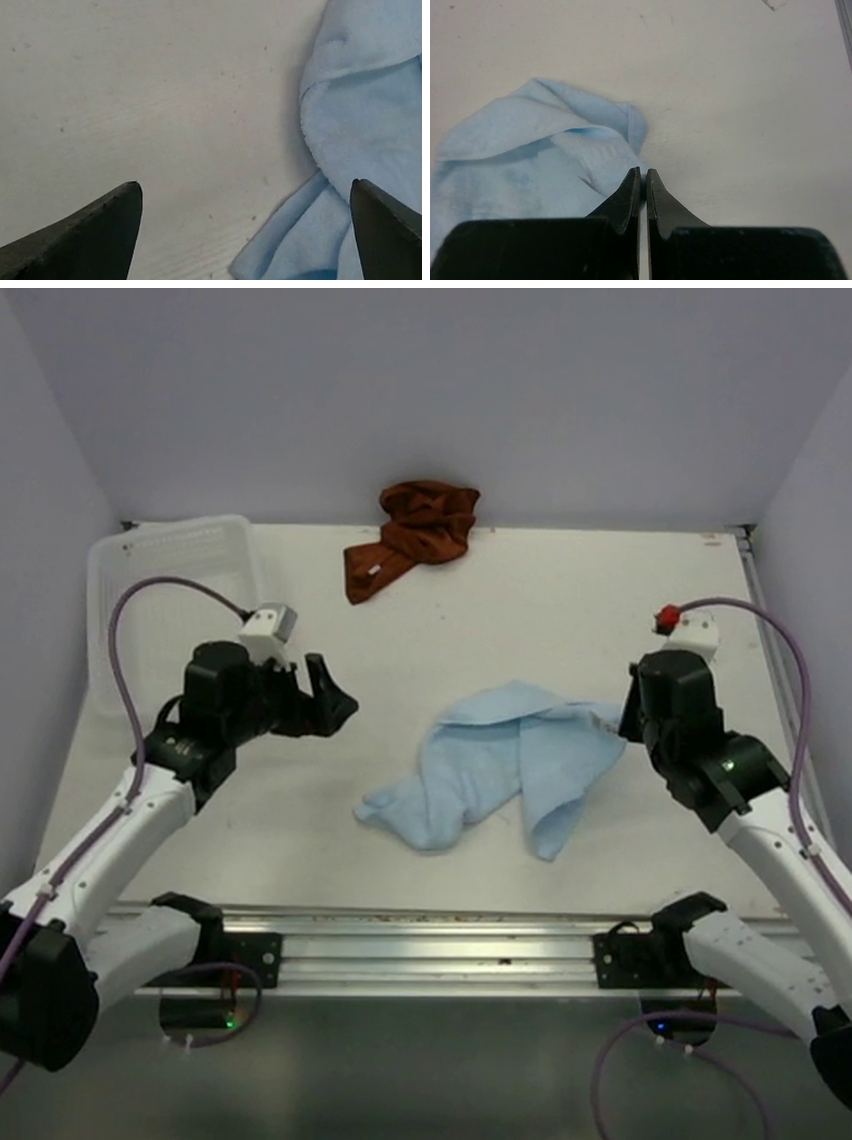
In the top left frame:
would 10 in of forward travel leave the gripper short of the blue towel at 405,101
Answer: no
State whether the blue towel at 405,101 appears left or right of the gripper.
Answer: Hmm, right.
